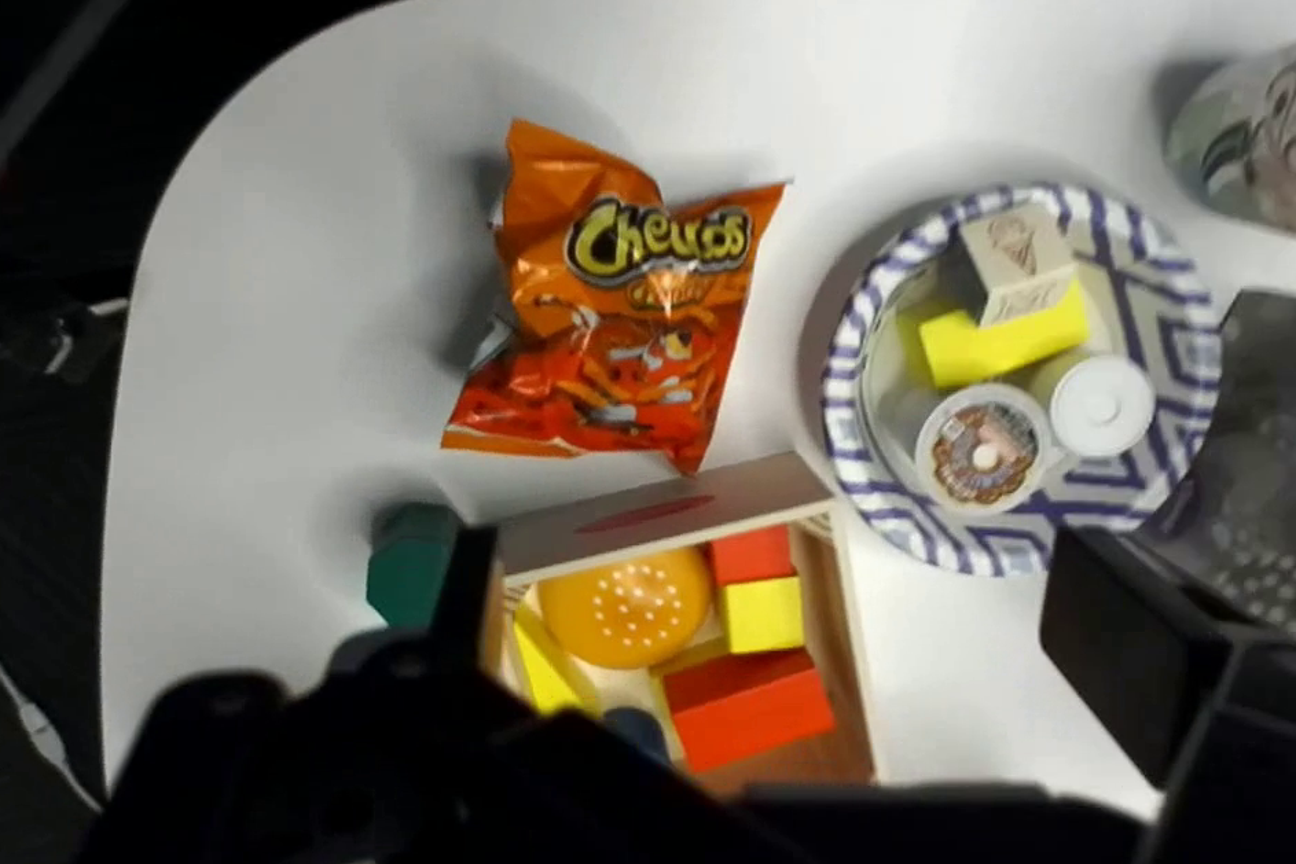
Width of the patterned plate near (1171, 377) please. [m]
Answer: 0.160 m.
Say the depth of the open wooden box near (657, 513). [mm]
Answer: 387 mm.
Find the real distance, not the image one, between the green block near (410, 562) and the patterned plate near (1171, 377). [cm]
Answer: 30.9 cm.
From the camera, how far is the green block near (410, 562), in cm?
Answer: 38.3 cm.
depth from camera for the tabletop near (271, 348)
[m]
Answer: 0.392 m.
